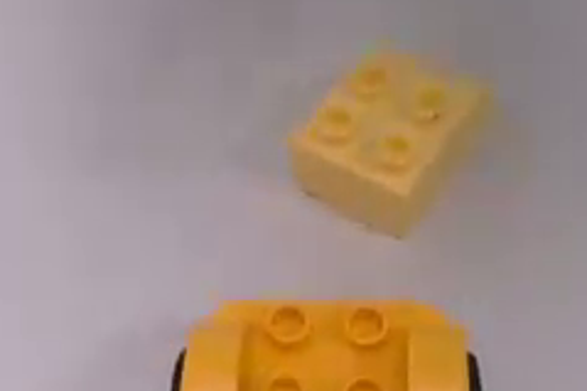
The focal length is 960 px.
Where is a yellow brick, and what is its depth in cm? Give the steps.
Location: (389, 141)
Edge pixels: (333, 208), (431, 66)
Span in pixels = sqrt((431 - 333)**2 + (208 - 66)**2) = 173 px
True span ~ 4.3 cm
Depth = focal length * true span / span in pixels = 960 * 4.3 / 173 = 23.9 cm
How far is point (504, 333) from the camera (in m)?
0.218
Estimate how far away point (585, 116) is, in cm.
25.1
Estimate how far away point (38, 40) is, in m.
0.290
